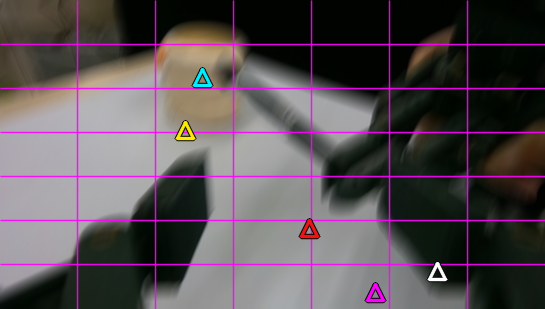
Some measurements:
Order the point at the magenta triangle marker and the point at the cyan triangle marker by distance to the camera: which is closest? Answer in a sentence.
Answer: The point at the magenta triangle marker is nearer.
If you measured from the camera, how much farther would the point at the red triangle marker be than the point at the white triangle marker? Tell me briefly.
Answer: Just about 19.5cm.
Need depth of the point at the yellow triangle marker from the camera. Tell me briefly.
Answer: Estimated at 36.0cm.
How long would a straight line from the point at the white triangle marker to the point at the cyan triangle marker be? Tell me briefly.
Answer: Estimated: 30.3cm.
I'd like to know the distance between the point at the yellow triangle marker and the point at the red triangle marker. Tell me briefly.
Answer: Roughly 20.1cm in a straight line.
